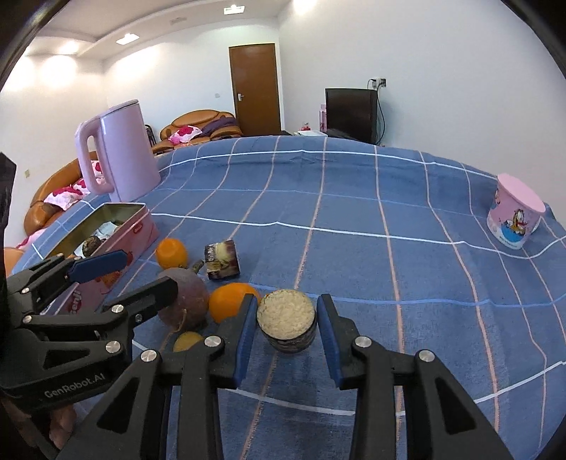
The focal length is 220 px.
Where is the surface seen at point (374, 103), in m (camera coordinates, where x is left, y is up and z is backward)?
(-0.621, 0.970, -1.189)

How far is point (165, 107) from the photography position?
3.05 meters

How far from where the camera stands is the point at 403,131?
1.18 metres

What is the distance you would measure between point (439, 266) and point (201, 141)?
10.476ft

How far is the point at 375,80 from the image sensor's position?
3.926 feet

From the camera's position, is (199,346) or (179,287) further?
(179,287)

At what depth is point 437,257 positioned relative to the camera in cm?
19.5

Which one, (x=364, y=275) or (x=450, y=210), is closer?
(x=364, y=275)

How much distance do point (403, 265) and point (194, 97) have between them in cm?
442.0

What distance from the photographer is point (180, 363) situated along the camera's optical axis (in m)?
0.06

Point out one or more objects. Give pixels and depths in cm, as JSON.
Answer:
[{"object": "orange", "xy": [227, 300], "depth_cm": 14.4}]

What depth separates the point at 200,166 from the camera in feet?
1.34

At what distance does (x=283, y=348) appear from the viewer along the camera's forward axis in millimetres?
116

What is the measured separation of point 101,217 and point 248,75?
431.6 centimetres

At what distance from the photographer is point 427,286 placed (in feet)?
0.55

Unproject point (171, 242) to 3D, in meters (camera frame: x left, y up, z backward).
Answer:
(0.117, 0.001, -0.202)

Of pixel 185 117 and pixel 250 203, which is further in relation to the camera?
pixel 185 117

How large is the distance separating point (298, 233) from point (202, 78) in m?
4.38
